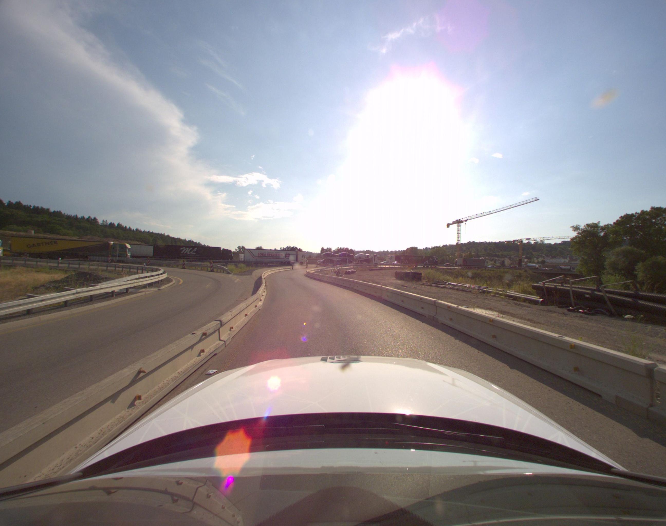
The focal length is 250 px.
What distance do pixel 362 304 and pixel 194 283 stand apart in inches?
610

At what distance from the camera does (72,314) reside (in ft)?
26.0

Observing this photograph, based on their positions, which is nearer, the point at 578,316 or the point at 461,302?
the point at 578,316

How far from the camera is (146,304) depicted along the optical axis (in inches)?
389

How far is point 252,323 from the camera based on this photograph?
6405 millimetres

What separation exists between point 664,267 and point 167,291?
127 m

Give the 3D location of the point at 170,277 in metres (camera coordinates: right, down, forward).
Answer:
(-16.98, 1.59, 25.30)

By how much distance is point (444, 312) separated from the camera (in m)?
5.98

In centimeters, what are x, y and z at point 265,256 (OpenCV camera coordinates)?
(-1908, -135, 6552)

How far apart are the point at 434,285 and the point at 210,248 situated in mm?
54235

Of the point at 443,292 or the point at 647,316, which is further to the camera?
the point at 443,292

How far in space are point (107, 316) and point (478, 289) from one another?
22067 mm

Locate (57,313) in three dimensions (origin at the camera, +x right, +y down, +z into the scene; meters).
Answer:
(-8.53, 1.57, 7.60)

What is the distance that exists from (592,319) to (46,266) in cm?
5281

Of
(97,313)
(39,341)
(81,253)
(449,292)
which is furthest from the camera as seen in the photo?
(81,253)

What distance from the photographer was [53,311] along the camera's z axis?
8.00 m

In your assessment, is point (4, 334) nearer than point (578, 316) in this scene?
Yes

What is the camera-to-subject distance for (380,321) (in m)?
6.34

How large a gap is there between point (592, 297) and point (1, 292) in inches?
1141

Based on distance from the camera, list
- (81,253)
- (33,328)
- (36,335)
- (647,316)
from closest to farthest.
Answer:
(36,335)
(33,328)
(647,316)
(81,253)

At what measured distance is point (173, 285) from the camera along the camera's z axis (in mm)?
17800

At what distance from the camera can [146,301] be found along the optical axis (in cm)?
1060

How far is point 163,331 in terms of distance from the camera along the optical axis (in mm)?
5768
